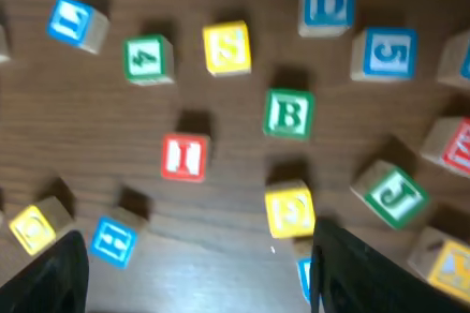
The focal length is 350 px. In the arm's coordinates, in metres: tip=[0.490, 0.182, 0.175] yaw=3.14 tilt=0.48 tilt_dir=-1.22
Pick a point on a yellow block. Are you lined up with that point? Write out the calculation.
Yellow block: at (464, 269)
Going straight down, the gripper lands at: (231, 177)
Gap right in the image ≈ 0.147 m
Gap up in the image ≈ -0.051 m
Image right, in the arm's axes = (cos(yaw), sin(yaw)) = (cos(3.14), sin(3.14)) = (-1.000, 0.002)
Image up, in the arm's axes = (-sin(yaw), cos(yaw)) = (-0.002, -1.000)
Move = gap right × image right + gap up × image up = 0.147 × (-1.000, 0.002) + (-0.051) × (-0.002, -1.000) = (-0.147, 0.051) m
Target = tip + move = (0.490, 0.182) + (-0.147, 0.051) = (0.343, 0.233) m
Length of the move = √((-0.147)² + 0.051²) = 0.156 m
Lined up (within 0.02 m)? 0.156 ≥ 0.02, so no
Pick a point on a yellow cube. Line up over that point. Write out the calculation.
Yellow cube: at (225, 36)
Going straight down, the gripper lands at: (231, 177)
Gap right in the image ≈ -0.002 m
Gap up in the image ≈ 0.100 m
Image right, in the arm's axes = (cos(yaw), sin(yaw)) = (cos(3.14), sin(3.14)) = (-1.000, 0.002)
Image up, in the arm's axes = (-sin(yaw), cos(yaw)) = (-0.002, -1.000)
Move = gap right × image right + gap up × image up = -0.002 × (-1.000, 0.002) + 0.100 × (-0.002, -1.000) = (0.002, -0.100) m
Target = tip + move = (0.490, 0.182) + (0.002, -0.100) = (0.492, 0.082) m
Length of the move = √(0.002² + (-0.100)²) = 0.100 m
Lined up already (within 0.02 m)? 0.100 ≥ 0.02, so no
